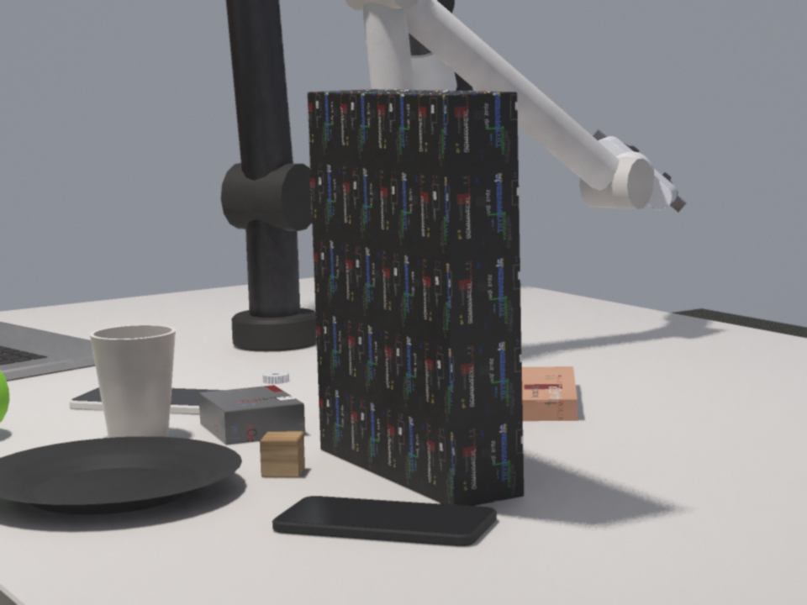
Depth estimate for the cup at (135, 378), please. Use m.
approximately 1.36 meters
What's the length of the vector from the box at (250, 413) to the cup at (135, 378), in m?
approximately 0.10 meters
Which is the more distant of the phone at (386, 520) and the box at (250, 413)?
the box
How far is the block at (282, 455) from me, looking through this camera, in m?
approximately 1.26 meters
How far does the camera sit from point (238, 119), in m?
approximately 1.78 meters
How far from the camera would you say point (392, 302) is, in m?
approximately 1.21 meters
